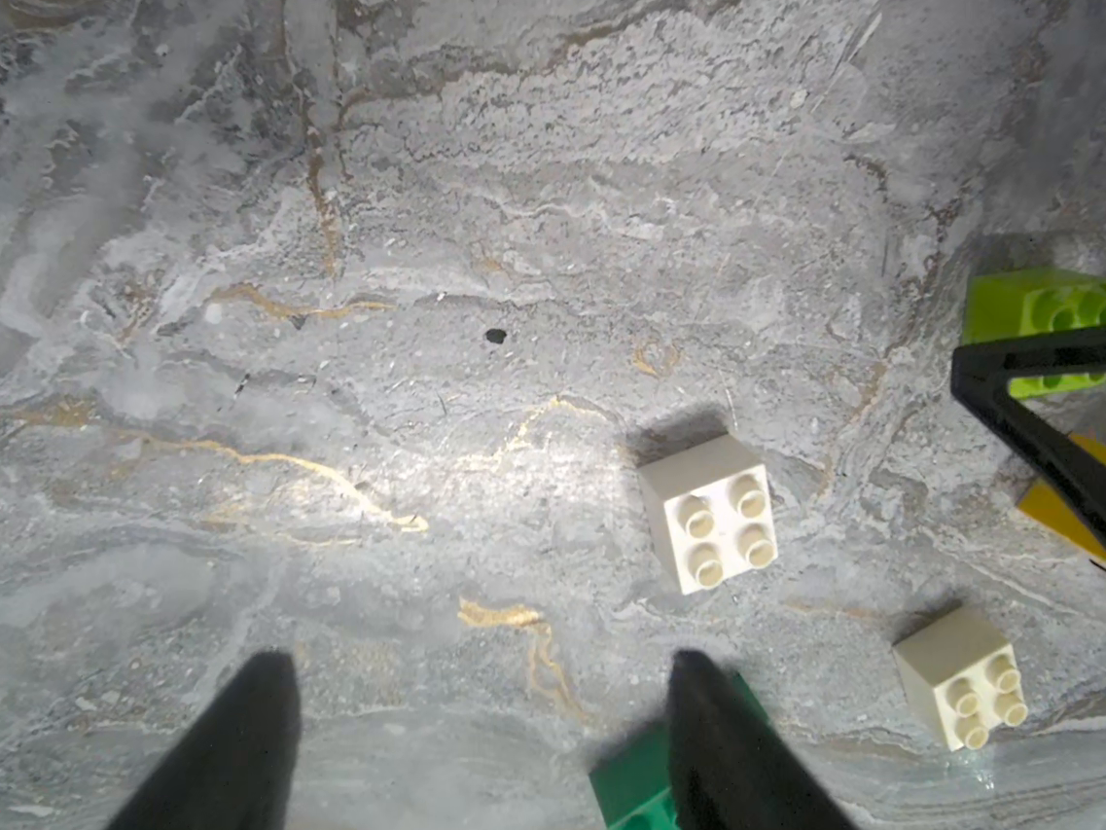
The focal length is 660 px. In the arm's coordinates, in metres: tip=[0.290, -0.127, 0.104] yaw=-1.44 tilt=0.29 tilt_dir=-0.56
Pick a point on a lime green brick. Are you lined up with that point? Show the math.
Lime green brick: pixel (1025, 302)
Where the gripper would land: (422, 431)
Error right in the picture ≈ 0.177 m
Error up in the picture ≈ 0.032 m
Picture right, in the arm's axes = (cos(yaw), sin(yaw)) = (cos(-1.44), sin(-1.44)) = (0.130, -0.991)
Picture up, in the arm's axes = (-sin(yaw), cos(yaw)) = (0.991, 0.130)
Move = error right × picture right + error up × picture up = 0.177 × (0.130, -0.991) + 0.032 × (0.991, 0.130) = (0.055, -0.171) m
Goal = tip + move = (0.290, -0.127) + (0.055, -0.171) = (0.345, -0.298) m
Distance to move = √(0.055² + (-0.171)²) = 0.180 m
Lined up (within 0.02 m)? 0.180 ≥ 0.02, so no
